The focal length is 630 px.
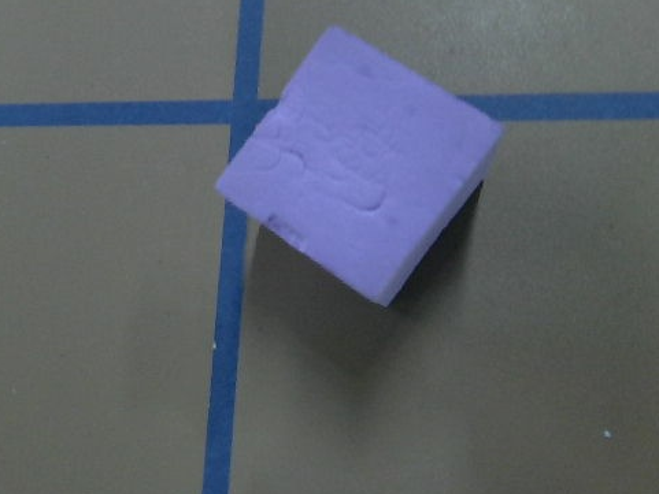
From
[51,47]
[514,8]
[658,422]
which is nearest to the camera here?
[658,422]

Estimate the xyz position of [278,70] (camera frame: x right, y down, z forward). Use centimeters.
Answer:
(-2.0, -6.8, 24.2)

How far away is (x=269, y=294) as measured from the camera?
0.761ft

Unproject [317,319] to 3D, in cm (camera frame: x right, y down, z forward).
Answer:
(-0.5, 2.6, 22.8)

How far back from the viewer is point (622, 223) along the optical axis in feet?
0.717

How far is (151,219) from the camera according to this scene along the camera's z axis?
0.241 meters

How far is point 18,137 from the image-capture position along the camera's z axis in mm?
253

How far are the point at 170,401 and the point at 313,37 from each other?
0.148m

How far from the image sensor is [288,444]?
224 mm

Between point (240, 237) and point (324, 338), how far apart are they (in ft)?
0.161

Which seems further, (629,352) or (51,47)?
(51,47)

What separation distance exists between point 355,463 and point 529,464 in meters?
0.057

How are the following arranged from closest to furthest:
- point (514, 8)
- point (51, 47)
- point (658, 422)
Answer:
point (658, 422), point (514, 8), point (51, 47)

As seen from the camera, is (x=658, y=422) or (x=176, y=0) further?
(x=176, y=0)

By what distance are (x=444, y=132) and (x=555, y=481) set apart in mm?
121

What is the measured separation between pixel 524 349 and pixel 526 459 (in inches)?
1.41

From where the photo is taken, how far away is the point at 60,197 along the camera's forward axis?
0.248 metres

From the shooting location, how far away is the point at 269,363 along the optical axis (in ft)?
0.750

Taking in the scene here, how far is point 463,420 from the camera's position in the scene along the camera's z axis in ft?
0.714

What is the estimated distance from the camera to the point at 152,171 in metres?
0.244

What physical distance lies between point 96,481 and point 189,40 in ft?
0.569

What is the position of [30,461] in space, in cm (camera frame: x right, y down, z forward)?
(-11.4, 8.2, 23.5)

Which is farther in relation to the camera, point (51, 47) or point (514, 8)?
point (51, 47)
